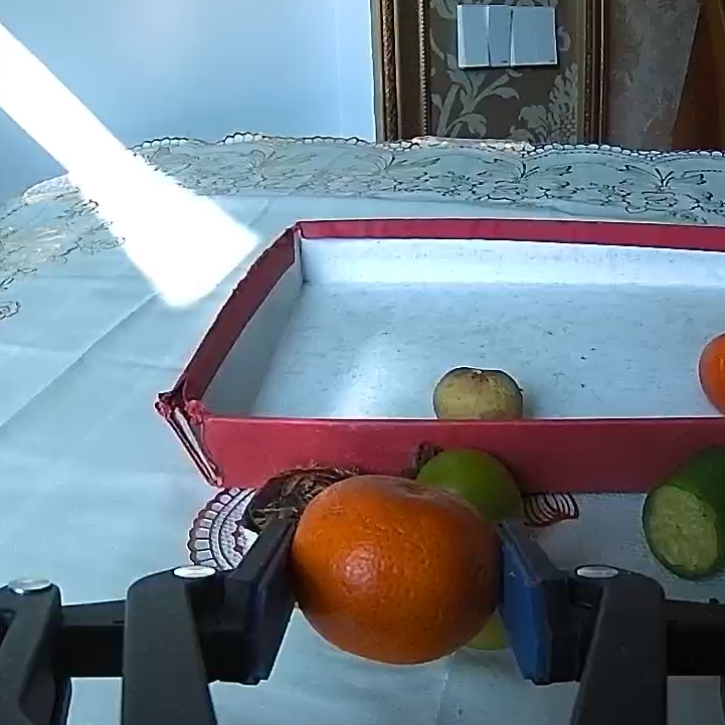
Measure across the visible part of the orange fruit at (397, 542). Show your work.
True span ≈ 3.4 cm
Opposite edges: (386, 661), (404, 479)
Span in pixels = √((404 - 386)² + (661 - 479)²) = 183 px
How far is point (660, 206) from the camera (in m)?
0.537
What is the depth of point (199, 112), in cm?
91.0
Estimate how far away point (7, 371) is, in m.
0.327
